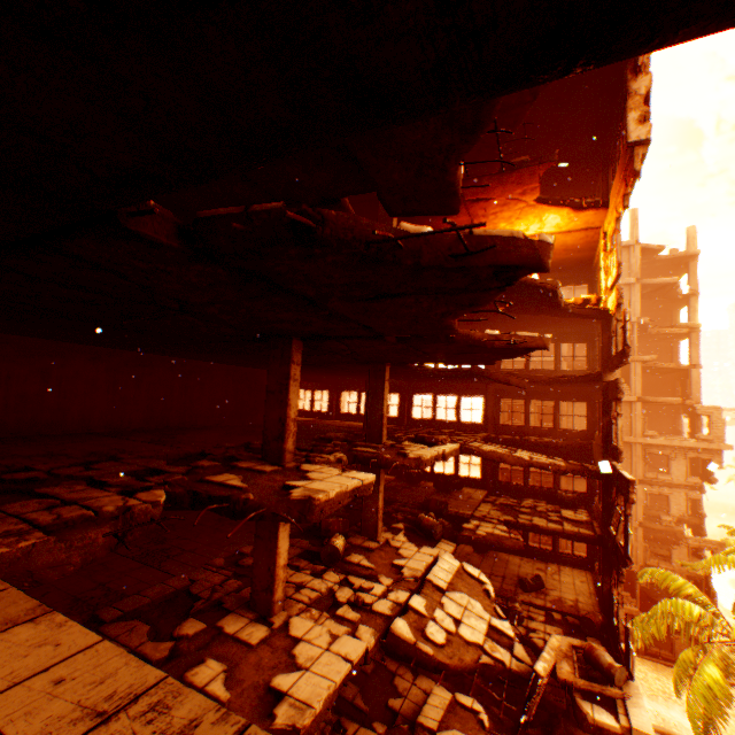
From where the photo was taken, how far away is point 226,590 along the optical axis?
26.7 ft

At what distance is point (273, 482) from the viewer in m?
6.14

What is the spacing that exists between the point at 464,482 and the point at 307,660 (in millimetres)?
15663

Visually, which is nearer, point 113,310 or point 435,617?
point 113,310

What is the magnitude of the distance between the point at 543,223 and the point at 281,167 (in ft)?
37.8

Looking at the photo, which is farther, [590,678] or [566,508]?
[566,508]

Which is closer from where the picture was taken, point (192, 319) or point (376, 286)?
point (376, 286)

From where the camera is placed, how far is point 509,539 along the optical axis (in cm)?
1273

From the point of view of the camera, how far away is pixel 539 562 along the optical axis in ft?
59.1

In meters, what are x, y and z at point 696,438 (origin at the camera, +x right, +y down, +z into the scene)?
(23.80, 5.11, 26.58)

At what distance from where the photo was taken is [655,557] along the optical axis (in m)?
28.6

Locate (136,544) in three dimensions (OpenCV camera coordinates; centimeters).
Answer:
(-657, 504, 1043)

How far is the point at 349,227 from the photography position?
3070mm

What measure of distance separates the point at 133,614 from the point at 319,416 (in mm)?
17815

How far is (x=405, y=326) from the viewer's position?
6133mm

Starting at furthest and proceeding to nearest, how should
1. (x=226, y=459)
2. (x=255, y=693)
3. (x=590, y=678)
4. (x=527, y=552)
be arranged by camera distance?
(x=527, y=552) > (x=590, y=678) > (x=226, y=459) > (x=255, y=693)

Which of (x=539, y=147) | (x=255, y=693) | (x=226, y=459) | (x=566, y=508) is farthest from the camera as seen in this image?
(x=566, y=508)

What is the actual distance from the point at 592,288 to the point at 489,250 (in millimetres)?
18634

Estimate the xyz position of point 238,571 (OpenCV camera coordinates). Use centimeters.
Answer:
(-325, 512, 923)

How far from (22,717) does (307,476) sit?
499cm

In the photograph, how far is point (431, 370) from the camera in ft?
49.8

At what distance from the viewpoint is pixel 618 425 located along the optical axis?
1195 centimetres

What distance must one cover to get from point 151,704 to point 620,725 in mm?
12439
